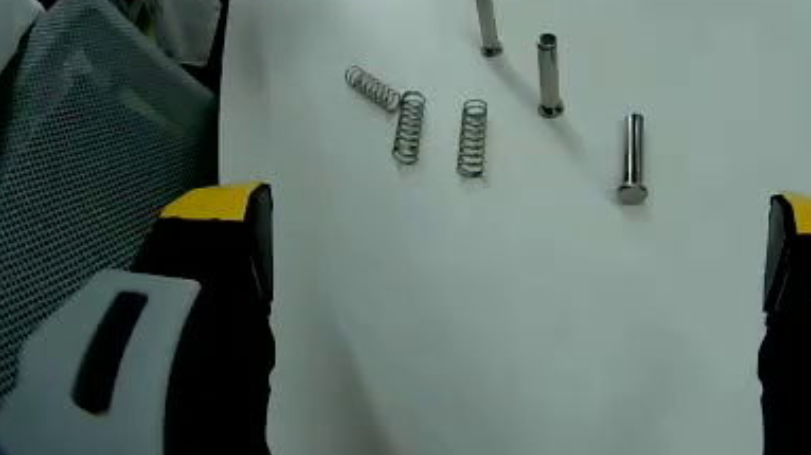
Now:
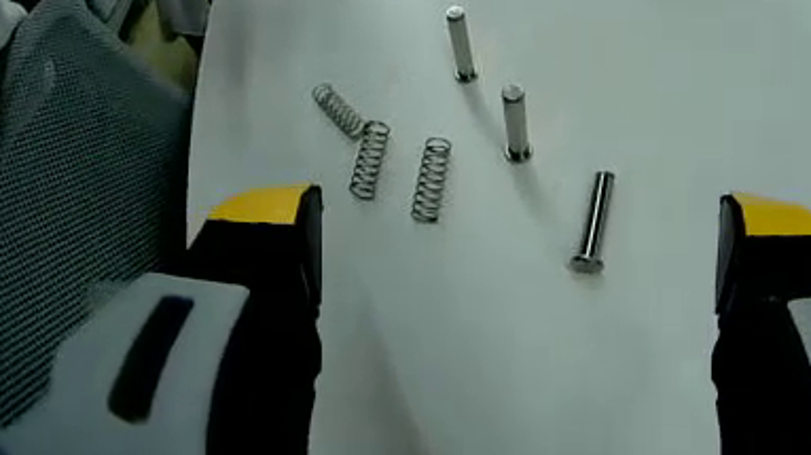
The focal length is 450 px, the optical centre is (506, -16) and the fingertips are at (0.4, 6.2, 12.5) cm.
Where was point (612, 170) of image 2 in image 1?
[640, 112]
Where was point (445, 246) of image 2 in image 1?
[492, 196]
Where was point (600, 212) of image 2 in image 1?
[635, 148]
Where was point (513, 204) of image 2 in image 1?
[552, 152]
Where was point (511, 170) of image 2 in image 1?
[546, 123]
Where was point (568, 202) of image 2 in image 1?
[604, 145]
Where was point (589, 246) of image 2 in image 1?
[631, 176]
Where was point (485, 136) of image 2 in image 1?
[517, 97]
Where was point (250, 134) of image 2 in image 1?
[278, 119]
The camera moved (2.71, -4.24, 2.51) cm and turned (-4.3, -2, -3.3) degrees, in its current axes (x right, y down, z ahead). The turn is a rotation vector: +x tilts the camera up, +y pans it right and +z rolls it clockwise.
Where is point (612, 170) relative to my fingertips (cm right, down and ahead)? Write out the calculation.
Match in image 1: (640, 112)
Lens distortion: significant, but it mostly cancels in the depth
Without the rotation = (640, 112) rotated by (4.3, 2, 3.3) degrees = (648, 85)
Parallax in y = 85 - 170 = -85 px
Pixels from centre = 85 - (-16) = 101 px
Depth = (focal length * move down - pixels from centre * move ahead) / parallax = (450 * (-4.24) - 101 * 2.51) / (-85) = (-1908 - 253.51) / (-85) = -2161.51 / (-85) = 25.4 cm
Right of the camera: about 6.5 cm
Down from the camera: about 11.4 cm
Offset = (right, down, depth) - fingertips = (6.5, 11.4, 25.4) - (0.4, 6.2, 12.5) = (6.1, 5.2, 12.9) cm
Between the fingers? no
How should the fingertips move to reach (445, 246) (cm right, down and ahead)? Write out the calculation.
Match in image 1: (492, 196)
Lens distortion: too large to triangulate
Estimated depth: about 21.3 cm
Right of the camera: about -3.3 cm
Down from the camera: about 14.2 cm
Offset = (right, down, depth) - fingertips = (-3.3, 14.2, 21.3) - (0.4, 6.2, 12.5) = (-3.7, 8.0, 8.8) cm
Between the fingers? no
